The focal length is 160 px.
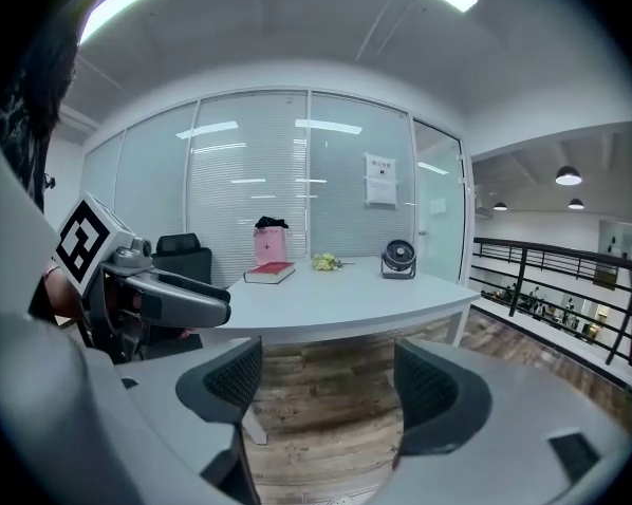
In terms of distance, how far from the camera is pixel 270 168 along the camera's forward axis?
126.6 cm

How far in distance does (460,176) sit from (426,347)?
2.697m

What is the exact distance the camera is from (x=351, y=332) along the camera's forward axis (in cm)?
38.0

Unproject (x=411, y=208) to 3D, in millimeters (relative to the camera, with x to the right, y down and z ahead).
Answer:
(996, -470, 1490)

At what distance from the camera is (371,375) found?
0.939m

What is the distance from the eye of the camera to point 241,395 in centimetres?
5.6

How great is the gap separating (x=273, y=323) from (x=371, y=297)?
33.6 centimetres

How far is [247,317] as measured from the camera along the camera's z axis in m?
0.394

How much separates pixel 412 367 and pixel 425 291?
2.059ft

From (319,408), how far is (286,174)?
1720 millimetres

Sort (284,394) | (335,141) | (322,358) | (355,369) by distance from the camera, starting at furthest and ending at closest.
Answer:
(335,141), (322,358), (355,369), (284,394)

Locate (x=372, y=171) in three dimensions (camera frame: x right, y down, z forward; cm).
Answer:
(53.0, -77.4, 138.2)

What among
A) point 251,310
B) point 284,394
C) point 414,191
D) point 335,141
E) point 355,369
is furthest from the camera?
point 414,191

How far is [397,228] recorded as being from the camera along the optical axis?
1.497 meters

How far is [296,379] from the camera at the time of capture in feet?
3.065

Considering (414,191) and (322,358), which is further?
(414,191)

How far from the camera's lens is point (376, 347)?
125.2 cm

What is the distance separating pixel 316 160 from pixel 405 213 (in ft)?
3.340

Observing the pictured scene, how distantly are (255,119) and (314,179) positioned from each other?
802 millimetres

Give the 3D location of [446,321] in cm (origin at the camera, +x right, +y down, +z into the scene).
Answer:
(159.4, 83.0, 150.1)

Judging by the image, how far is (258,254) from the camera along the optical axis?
3.699 ft

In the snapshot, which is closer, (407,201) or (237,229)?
(237,229)

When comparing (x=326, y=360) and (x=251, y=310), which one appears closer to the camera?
(x=251, y=310)
